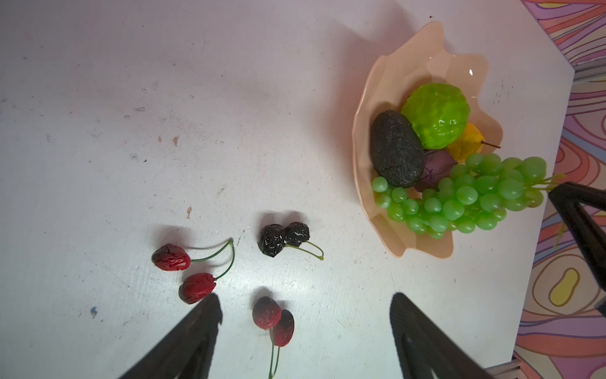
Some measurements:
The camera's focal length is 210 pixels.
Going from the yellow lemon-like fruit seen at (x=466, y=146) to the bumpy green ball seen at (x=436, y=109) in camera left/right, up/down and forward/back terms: 5.6 centimeters left, 3.4 centimeters up and 3.0 centimeters back.
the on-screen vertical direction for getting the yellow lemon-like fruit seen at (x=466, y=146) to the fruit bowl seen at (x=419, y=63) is up
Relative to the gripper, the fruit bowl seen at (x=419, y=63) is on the right.
